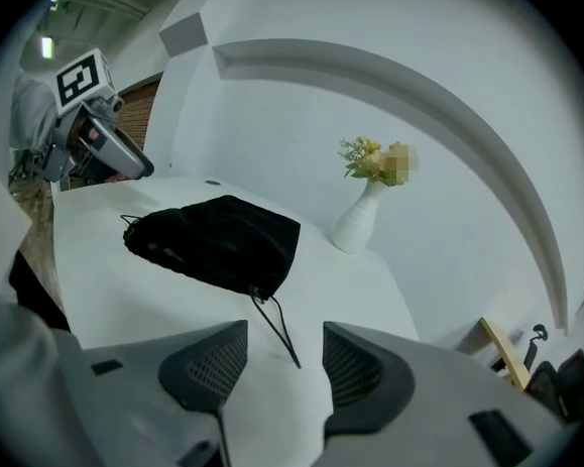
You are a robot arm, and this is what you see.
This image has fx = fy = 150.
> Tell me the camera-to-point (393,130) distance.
It's 53.6 cm away.
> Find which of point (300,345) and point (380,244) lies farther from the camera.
It's point (380,244).
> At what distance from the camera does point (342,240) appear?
Maybe 39.5 cm.
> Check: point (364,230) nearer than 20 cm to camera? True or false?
False
